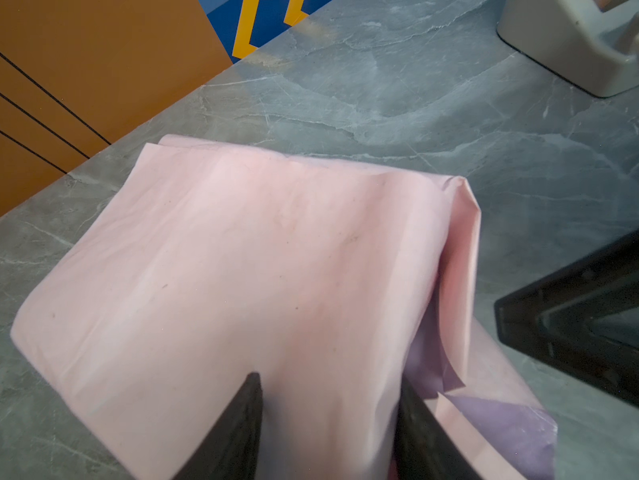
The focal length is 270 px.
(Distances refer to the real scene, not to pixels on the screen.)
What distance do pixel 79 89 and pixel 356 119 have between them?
0.337 meters

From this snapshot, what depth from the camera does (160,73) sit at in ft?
1.148

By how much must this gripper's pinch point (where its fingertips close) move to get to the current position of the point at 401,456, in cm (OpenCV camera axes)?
(2.2, 1.0, -1.6)

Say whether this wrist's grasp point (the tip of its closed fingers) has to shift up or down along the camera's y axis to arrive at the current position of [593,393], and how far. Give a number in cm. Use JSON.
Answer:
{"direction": "down", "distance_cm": 1.8}

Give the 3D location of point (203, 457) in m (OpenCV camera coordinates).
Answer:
(-0.026, 0.046, 0.063)

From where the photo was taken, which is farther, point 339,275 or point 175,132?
point 175,132

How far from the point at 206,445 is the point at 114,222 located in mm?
137

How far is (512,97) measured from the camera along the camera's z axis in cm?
20.6

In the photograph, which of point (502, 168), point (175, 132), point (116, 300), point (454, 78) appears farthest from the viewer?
point (175, 132)

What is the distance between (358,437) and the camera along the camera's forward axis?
2.79 inches

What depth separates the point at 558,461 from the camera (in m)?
0.118

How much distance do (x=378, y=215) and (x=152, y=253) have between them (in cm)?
11.2

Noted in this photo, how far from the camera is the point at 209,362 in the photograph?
10.4 cm

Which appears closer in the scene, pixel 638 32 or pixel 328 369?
pixel 328 369

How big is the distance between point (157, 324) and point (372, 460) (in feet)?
0.321

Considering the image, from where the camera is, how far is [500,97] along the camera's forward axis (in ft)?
0.687

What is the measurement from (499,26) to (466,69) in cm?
4.8

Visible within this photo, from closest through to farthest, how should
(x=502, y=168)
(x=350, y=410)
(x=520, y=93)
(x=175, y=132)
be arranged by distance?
(x=350, y=410), (x=502, y=168), (x=520, y=93), (x=175, y=132)

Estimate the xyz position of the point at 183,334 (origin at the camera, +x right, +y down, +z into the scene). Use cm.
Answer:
(-5.5, 3.6, 11.2)

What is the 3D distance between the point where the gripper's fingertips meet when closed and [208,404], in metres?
0.042

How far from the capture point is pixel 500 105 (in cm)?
20.7

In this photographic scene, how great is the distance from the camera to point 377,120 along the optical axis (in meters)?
0.240

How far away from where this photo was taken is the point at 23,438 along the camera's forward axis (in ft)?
0.693

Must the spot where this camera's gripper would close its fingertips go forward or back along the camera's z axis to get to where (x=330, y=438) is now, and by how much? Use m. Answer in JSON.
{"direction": "back", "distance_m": 0.020}

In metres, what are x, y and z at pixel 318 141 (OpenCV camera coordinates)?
(0.000, -0.087, 0.251)

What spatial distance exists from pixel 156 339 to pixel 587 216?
0.779ft
